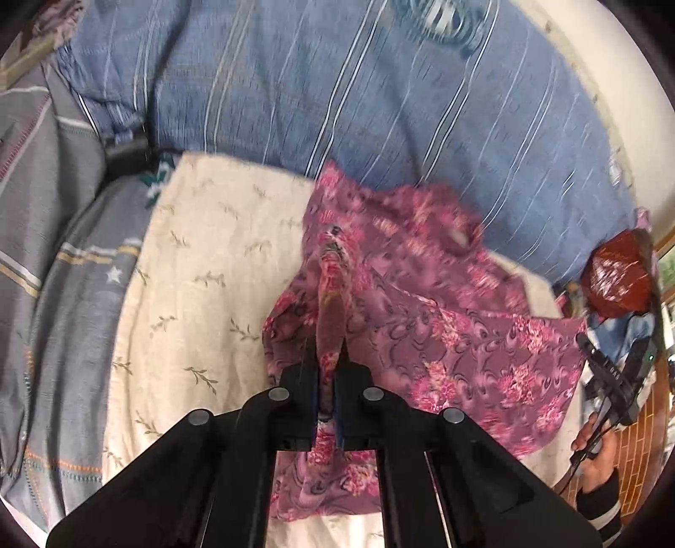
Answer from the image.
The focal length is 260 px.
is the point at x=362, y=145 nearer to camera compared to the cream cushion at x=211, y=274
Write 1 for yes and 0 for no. 0
